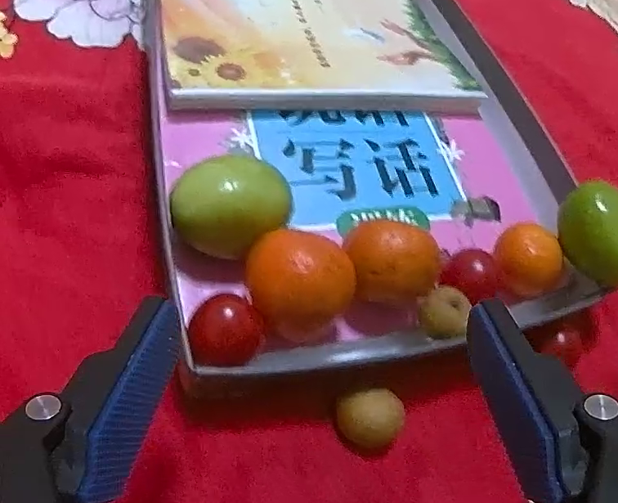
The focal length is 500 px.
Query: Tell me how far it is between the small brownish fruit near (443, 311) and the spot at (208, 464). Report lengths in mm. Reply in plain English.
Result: Roughly 107 millimeters.
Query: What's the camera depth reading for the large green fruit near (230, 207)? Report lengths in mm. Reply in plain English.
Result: I'd estimate 190 millimeters.
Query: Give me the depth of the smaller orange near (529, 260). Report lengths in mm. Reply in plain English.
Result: About 228 millimeters.
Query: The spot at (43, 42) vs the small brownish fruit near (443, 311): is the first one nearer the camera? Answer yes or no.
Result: no
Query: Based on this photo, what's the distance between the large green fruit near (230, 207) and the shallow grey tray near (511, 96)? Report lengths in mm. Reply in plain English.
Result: I get 215 millimeters.
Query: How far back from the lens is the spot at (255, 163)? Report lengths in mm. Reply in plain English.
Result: The depth is 200 millimeters.
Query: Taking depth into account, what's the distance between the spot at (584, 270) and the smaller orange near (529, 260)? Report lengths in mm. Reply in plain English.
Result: It's about 31 millimeters.
